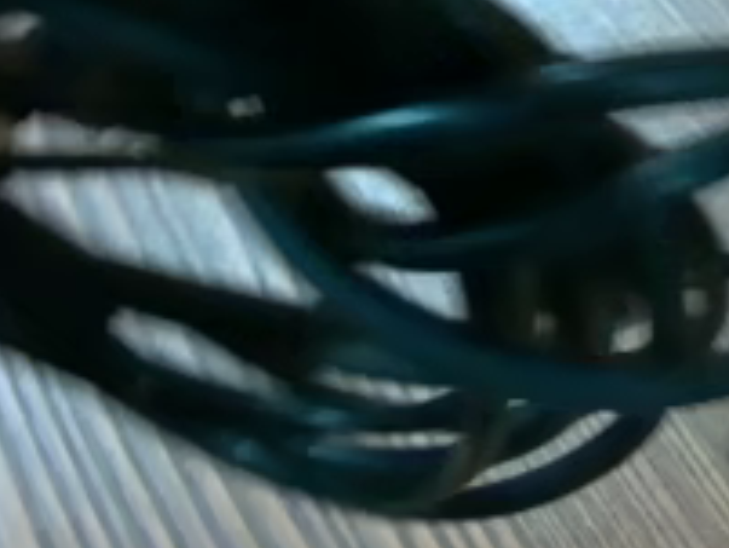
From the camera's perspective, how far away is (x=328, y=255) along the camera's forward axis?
0.266 feet

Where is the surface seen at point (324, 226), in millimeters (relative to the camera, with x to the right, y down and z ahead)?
(-2, -3, 81)

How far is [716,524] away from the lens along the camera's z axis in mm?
257

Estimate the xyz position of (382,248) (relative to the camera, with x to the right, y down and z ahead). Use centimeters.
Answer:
(0.2, -0.2, 8.1)

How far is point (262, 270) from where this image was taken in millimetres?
306

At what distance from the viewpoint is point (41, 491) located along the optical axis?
299 mm

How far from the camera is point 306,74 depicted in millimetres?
76

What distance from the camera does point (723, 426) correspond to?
26.4 centimetres

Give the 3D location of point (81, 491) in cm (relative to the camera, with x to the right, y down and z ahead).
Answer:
(-6.3, 5.0, 29.7)

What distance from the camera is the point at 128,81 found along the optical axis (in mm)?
79

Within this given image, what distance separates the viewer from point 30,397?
0.308 meters

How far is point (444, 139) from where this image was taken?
0.075 meters
